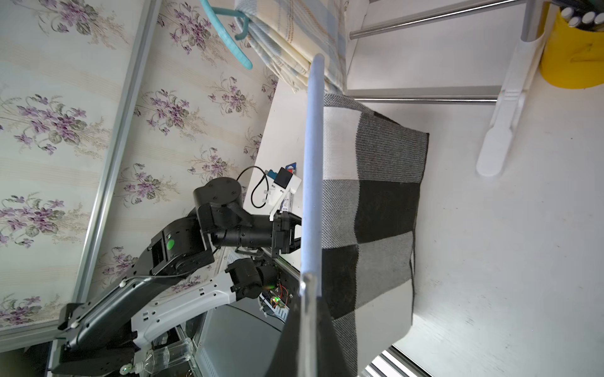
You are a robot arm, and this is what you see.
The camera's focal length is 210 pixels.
the surface at (270,49) distance from viewpoint (centimeters) ... 34
line length the surface at (56,227) to the surface at (253,229) (centimeters) ... 53
closer one (the surface at (280,113), the surface at (284,28)) ... surface at (284,28)
distance from camera to the surface at (491,98) (centimeters) ... 36
real distance the surface at (280,113) to the surface at (270,49) (centimeters) ... 40
the surface at (322,22) z distance from camera (centimeters) ... 38
